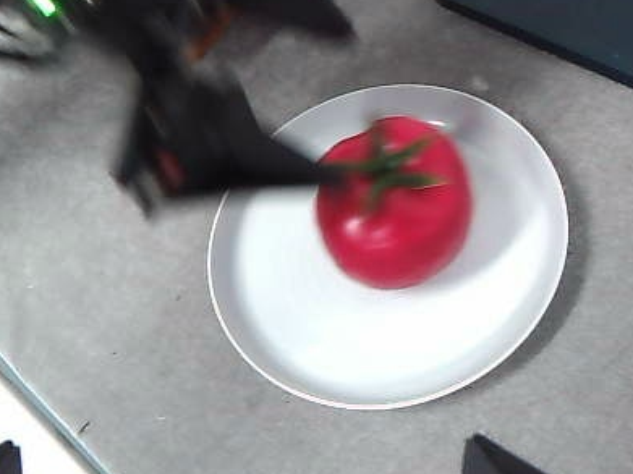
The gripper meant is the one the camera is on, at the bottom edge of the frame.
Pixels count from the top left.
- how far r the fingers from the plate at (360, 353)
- approx. 25.8 cm
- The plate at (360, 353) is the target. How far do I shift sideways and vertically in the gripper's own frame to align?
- right: 6.0 cm, down: 9.6 cm
